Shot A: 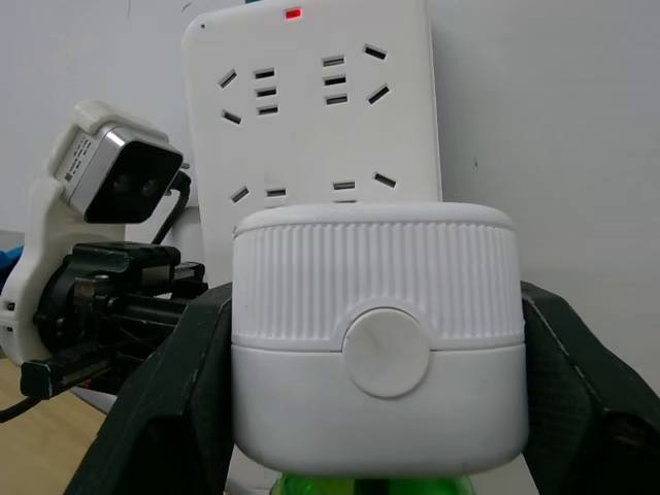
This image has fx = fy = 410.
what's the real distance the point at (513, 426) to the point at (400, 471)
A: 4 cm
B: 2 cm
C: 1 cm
B: 2 cm
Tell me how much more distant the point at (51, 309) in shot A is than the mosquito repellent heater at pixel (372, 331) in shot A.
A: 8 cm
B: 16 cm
A: 8 cm
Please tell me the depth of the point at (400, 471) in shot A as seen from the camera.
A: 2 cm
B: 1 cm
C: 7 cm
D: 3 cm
C: 7 cm
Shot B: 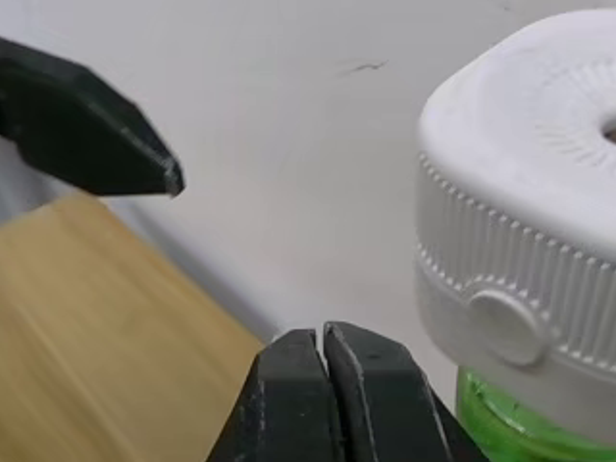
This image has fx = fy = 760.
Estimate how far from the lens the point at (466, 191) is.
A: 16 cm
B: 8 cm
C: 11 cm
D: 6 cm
C: 11 cm
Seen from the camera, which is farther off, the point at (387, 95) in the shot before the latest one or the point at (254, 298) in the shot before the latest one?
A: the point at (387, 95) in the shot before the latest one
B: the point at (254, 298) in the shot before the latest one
A: the point at (387, 95) in the shot before the latest one
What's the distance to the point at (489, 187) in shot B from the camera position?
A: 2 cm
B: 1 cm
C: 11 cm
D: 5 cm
C: 11 cm
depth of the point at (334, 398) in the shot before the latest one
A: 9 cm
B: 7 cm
B: 7 cm
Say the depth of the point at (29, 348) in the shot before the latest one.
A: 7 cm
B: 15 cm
B: 15 cm
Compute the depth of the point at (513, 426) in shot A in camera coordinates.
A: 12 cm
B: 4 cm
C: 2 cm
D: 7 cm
D: 7 cm
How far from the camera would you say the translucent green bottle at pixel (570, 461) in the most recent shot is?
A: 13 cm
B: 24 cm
A: 13 cm
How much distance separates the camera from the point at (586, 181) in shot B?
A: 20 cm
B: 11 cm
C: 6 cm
B: 11 cm
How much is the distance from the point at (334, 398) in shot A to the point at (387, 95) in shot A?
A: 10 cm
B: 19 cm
A: 10 cm
